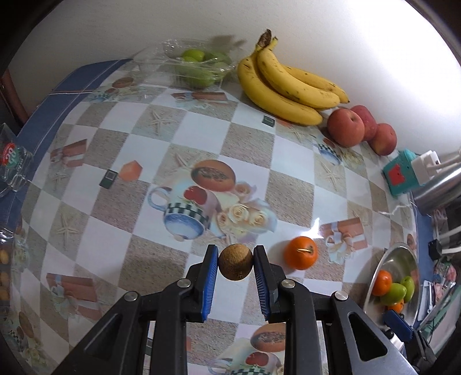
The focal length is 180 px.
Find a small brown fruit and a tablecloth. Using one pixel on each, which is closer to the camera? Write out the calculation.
Small brown fruit: at (235, 265), depth ≈ 11.0 cm
Tablecloth: at (201, 133), depth ≈ 21.8 cm
Compare the depths: 11.0 < 21.8
Closer: small brown fruit
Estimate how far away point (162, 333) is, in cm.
4.6
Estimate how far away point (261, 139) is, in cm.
23.0
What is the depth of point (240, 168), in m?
0.210
